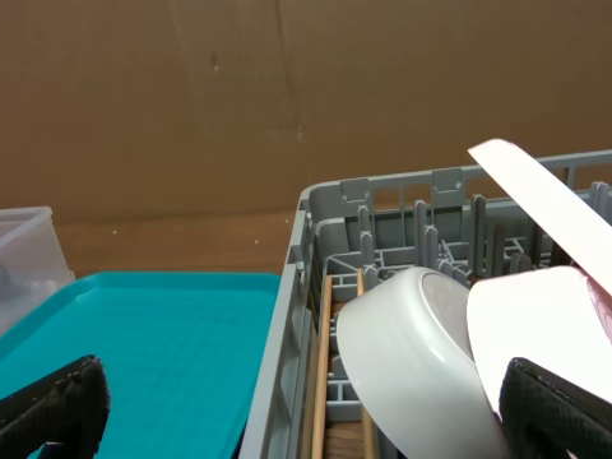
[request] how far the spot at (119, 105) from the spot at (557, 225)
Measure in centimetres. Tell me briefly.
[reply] Close to 61.4 centimetres.
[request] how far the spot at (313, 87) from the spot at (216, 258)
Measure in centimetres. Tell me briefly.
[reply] Close to 26.1 centimetres.
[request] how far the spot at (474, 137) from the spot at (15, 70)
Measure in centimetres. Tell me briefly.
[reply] Close to 69.2 centimetres.
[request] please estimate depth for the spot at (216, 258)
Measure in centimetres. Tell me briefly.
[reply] Looks like 54.6 centimetres.
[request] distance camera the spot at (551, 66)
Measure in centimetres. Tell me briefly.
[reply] Approximately 48.1 centimetres.
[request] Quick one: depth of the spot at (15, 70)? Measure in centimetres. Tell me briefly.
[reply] 63.6 centimetres from the camera.
